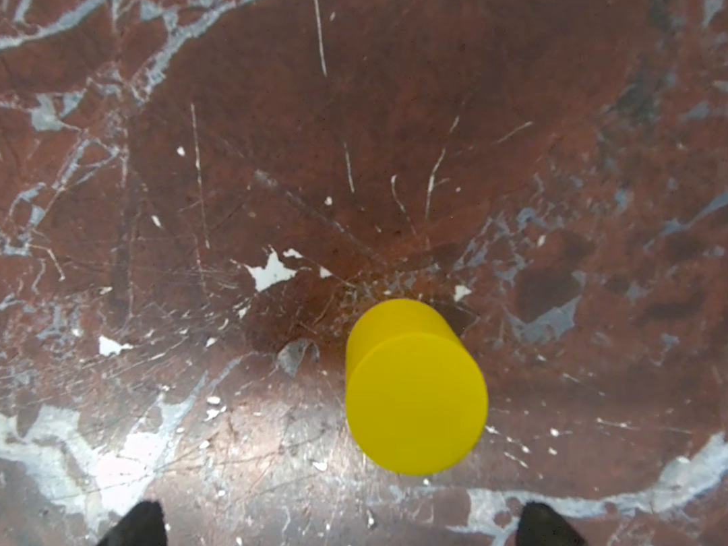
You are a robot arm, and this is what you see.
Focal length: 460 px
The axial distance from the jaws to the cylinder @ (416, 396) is 1.3 cm.
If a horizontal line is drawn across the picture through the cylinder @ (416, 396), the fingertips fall below it.
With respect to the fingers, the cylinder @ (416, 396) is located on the right.
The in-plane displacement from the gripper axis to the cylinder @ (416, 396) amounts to 1.9 cm right and 2.0 cm up.
